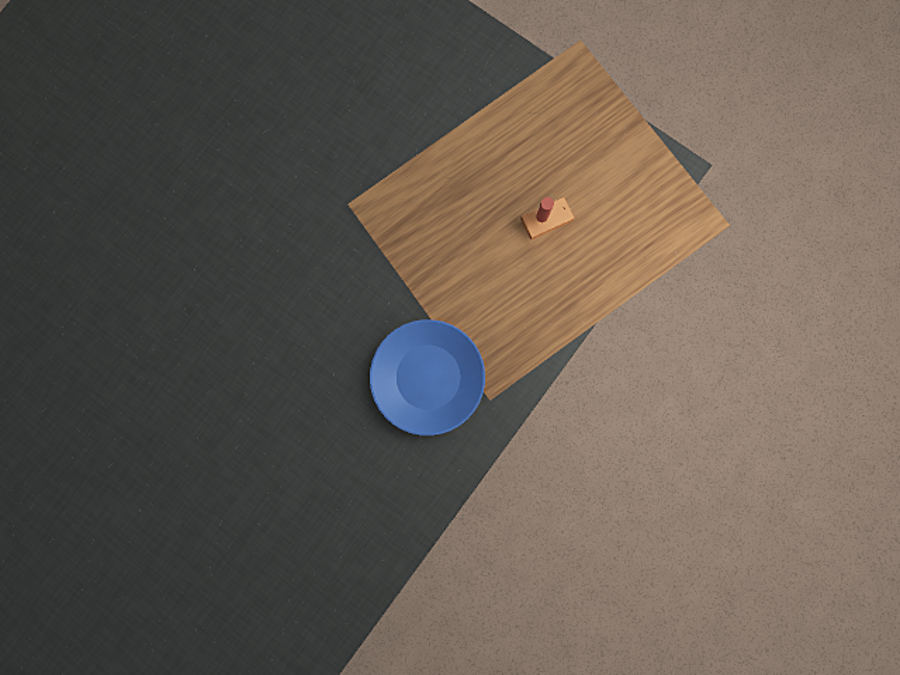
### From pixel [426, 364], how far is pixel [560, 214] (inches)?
approx. 13 inches

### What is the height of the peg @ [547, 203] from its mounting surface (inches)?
approx. 3 inches

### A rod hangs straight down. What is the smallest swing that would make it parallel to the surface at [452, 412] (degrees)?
approx. 61 degrees

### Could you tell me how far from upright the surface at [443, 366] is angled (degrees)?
approx. 90 degrees

